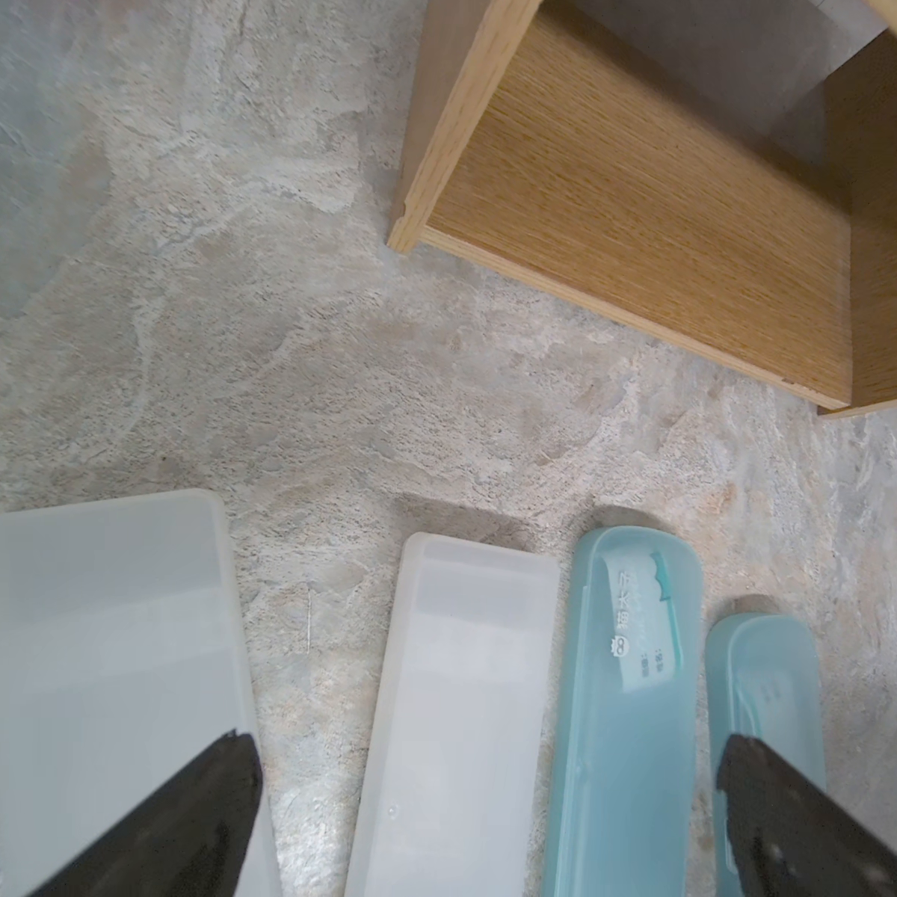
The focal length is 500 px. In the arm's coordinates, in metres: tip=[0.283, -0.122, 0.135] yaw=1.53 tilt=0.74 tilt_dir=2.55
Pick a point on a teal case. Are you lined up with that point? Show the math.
Teal case: at (623, 771)
Going straight down, the gripper lands at: (360, 641)
Offset right in the image ~ 0.124 m
Offset up in the image ~ -0.062 m
Image right, in the arm's axes = (cos(yaw), sin(yaw)) = (cos(1.53), sin(1.53)) = (0.041, 0.999)
Image up, in the arm's axes = (-sin(yaw), cos(yaw)) = (-0.999, 0.041)
Move = offset right * image right + offset up * image up = 0.124 * (0.041, 0.999) + (-0.062) * (-0.999, 0.041) = (0.067, 0.121) m
Target = tip + move = (0.283, -0.122) + (0.067, 0.121) = (0.350, -0.001) m
Length of the move = sqrt(0.067**2 + 0.121**2) = 0.138 m
Lined up (within 0.02 m)? 0.138 >= 0.02, so no
